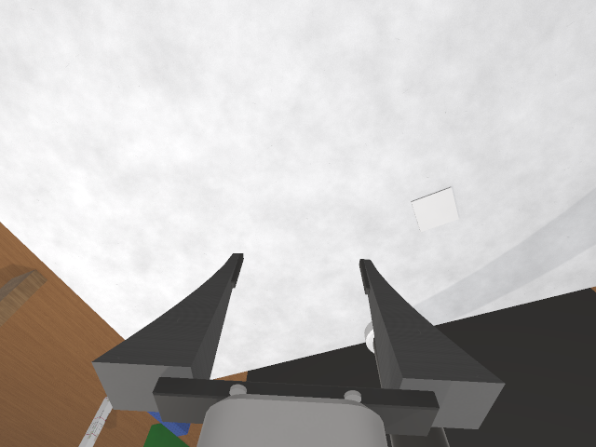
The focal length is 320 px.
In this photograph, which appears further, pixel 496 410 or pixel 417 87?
pixel 496 410

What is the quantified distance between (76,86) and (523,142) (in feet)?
1.709

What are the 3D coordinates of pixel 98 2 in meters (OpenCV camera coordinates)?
(-0.198, -0.219, 0.315)

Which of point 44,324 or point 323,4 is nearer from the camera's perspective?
point 323,4

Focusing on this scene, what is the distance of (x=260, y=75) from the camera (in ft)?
1.142

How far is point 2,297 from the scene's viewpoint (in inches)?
62.29

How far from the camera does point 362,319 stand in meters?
0.548

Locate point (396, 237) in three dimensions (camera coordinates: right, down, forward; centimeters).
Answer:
(14.1, 1.9, 45.6)

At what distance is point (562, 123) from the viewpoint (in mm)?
368

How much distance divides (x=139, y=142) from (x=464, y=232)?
17.60 inches

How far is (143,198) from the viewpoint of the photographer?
43.1cm

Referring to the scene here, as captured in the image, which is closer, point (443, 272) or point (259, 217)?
point (259, 217)

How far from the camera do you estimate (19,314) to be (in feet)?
6.390

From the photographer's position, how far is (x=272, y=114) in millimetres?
369

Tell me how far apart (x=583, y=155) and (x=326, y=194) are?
1.033 feet

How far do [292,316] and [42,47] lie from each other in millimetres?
481

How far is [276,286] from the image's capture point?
1.676 feet
